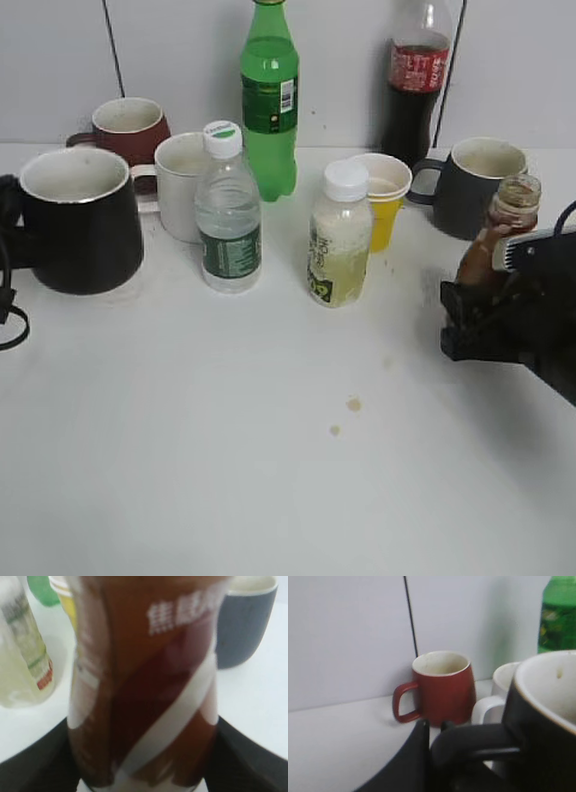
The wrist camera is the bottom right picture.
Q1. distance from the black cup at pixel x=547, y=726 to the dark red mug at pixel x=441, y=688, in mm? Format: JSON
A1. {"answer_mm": 217}

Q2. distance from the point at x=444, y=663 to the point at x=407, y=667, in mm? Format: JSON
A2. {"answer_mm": 74}

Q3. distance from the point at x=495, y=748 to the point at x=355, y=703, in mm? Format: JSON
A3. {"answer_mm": 348}

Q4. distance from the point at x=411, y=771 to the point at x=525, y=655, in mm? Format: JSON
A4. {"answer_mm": 393}

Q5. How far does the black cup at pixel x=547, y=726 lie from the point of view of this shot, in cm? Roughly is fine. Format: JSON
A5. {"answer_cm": 7}

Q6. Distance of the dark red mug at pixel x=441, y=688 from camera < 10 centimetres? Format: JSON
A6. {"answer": false}

